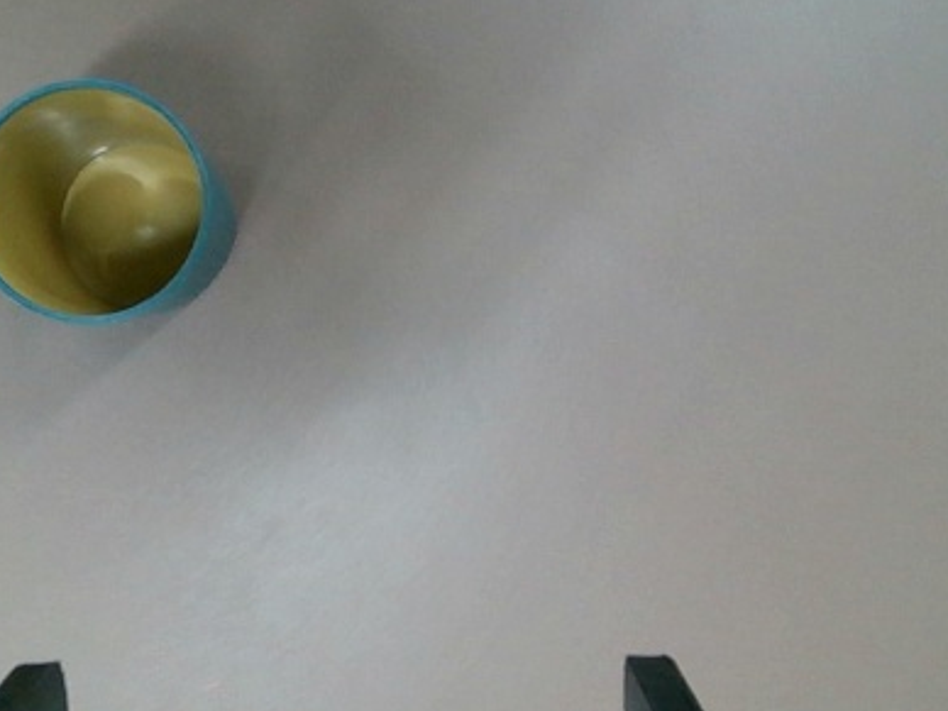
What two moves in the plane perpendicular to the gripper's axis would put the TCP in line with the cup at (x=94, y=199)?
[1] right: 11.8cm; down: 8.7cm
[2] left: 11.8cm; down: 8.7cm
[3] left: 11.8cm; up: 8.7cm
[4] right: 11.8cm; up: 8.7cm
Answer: 3
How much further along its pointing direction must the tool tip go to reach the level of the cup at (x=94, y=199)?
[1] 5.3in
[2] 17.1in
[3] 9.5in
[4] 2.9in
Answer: 3
